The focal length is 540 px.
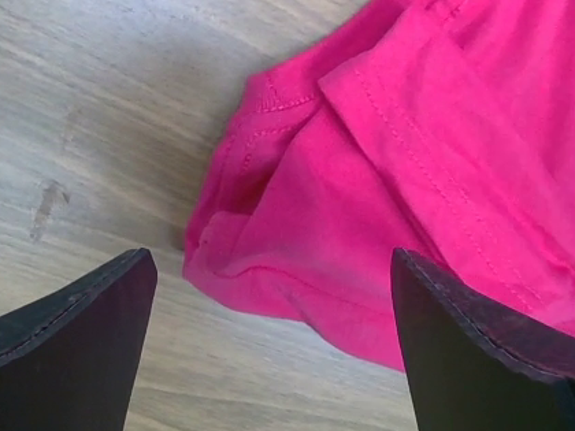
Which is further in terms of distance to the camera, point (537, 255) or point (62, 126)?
point (537, 255)

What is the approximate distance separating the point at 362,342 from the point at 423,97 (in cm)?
10.7

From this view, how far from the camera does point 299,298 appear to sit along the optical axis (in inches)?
8.73

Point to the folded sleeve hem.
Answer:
(399,127)

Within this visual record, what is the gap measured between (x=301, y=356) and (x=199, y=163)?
0.10 meters

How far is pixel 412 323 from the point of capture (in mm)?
129

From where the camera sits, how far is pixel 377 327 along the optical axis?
0.769ft

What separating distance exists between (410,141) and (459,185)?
0.101 ft

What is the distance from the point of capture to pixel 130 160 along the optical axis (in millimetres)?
201

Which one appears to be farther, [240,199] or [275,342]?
[275,342]

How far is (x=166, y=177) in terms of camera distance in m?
0.21

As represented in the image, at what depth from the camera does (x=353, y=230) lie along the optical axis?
0.21 meters

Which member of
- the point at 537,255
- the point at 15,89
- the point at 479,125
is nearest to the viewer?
the point at 15,89

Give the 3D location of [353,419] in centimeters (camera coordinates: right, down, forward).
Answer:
(3.2, 9.7, 25.7)

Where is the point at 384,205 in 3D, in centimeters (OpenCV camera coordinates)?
(4.0, -0.4, 22.1)

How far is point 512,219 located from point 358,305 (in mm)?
79

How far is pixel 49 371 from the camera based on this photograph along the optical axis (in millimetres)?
90

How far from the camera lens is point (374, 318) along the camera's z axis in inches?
9.17
